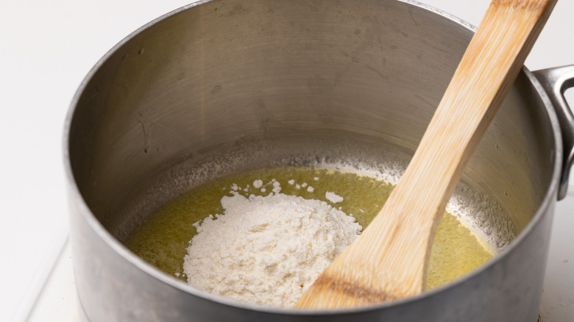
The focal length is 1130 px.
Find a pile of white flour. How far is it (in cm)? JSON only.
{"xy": [267, 248], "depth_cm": 40.4}
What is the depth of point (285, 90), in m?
0.45
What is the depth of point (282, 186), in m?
0.45
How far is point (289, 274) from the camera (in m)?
0.40
